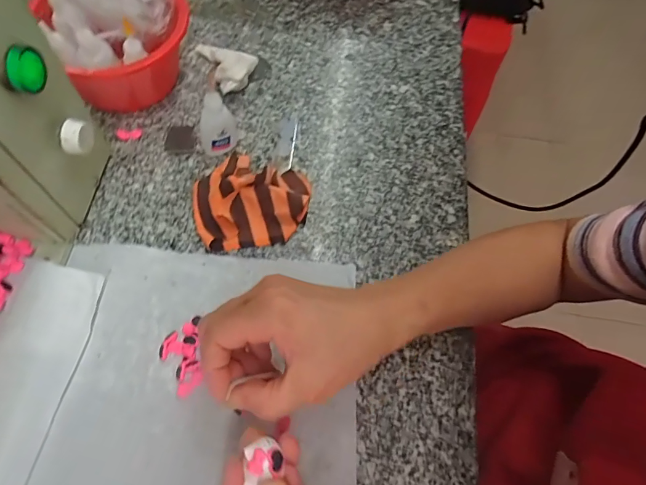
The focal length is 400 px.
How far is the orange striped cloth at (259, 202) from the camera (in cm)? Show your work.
Endpoints: (192, 200), (310, 200)
Actual size ~ 10.9 cm
Size in pixels = 310 - 192 = 118 px
Distance from the camera = focal length * actual size / size in pixels = 400 * 10.9 / 118 = 36.9 cm
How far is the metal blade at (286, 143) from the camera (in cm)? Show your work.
Endpoints: (290, 116), (280, 173)
Actual size ~ 5.9 cm
Size in pixels = sqrt((290 - 280)**2 + (173 - 116)**2) = 58 px
Distance from the camera = focal length * actual size / size in pixels = 400 * 5.9 / 58 = 40.7 cm
